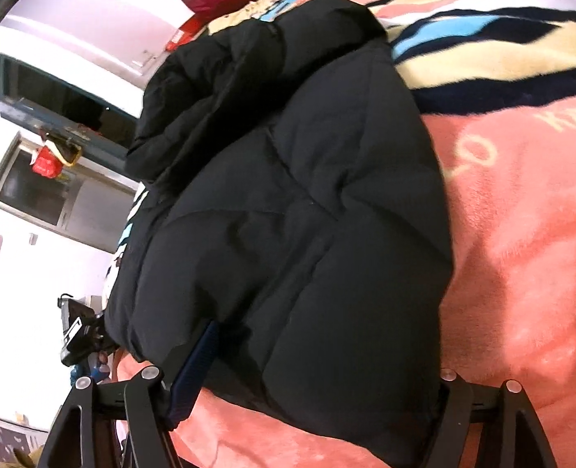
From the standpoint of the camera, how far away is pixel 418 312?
7.1cm

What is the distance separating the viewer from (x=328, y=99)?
0.485 ft

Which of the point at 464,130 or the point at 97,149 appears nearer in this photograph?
the point at 464,130

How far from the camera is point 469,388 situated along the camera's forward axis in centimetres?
5.4

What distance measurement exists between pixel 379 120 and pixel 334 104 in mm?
42

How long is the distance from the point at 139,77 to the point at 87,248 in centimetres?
150.3

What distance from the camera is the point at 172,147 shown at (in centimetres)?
24.6

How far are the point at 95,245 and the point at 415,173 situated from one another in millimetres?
2649

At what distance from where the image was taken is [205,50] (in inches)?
7.64

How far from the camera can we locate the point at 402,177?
0.312 feet

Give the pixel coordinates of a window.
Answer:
(46, 189)

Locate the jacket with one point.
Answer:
[292,201]

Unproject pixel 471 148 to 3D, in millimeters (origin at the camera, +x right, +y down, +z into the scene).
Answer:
(91, -46, 98)

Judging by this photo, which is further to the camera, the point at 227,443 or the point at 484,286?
the point at 227,443

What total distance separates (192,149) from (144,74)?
1550 mm

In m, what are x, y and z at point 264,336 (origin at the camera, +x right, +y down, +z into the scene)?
(-0.010, 0.042, 0.099)

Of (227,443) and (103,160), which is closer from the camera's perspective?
(227,443)

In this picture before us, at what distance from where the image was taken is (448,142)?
10.5cm

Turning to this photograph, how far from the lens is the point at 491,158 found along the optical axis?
3.46 inches
